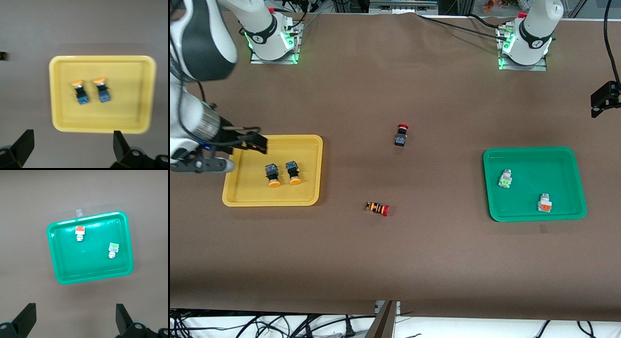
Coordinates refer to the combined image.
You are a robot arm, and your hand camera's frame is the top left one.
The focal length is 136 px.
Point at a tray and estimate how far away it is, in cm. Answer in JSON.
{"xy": [135, 105], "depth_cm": 47.1}
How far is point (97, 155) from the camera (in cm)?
52.6
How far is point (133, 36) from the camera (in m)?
0.423
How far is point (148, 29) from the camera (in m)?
0.416
